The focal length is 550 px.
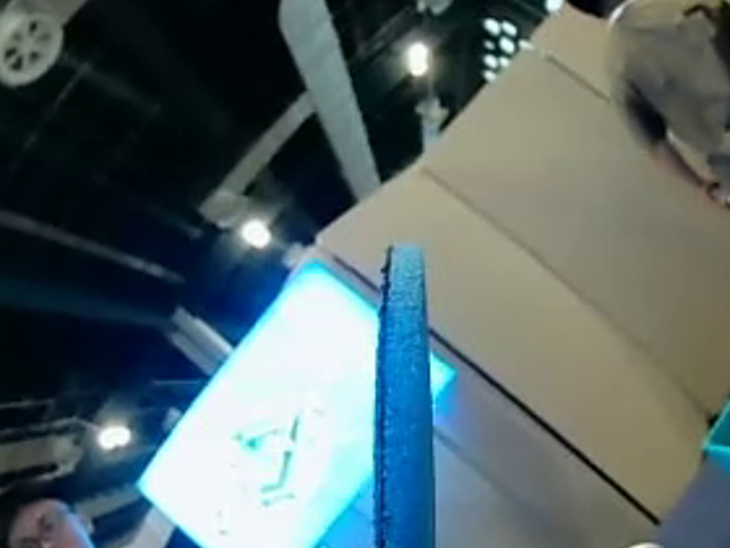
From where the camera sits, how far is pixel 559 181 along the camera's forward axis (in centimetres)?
228.6

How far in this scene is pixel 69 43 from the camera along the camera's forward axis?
348.4 centimetres

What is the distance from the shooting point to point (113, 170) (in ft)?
14.912

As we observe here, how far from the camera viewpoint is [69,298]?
15.822ft

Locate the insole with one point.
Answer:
[405, 538]

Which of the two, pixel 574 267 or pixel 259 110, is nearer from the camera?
pixel 574 267

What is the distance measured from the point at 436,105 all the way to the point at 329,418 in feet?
16.775

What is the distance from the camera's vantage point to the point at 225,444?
1.778 m

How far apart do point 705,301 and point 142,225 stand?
477.7 centimetres

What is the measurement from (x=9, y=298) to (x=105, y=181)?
4.396 feet

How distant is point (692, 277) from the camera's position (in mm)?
2132

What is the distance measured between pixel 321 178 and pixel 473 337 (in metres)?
4.619

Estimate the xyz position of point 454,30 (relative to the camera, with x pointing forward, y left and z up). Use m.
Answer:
(5.703, -0.908, 2.790)

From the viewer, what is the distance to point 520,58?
2346 millimetres

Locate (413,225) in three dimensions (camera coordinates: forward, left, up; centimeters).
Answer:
(217.6, -18.7, 19.4)

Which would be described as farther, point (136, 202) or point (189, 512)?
point (136, 202)

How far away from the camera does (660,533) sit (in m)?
0.754

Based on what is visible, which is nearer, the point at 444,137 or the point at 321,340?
the point at 321,340
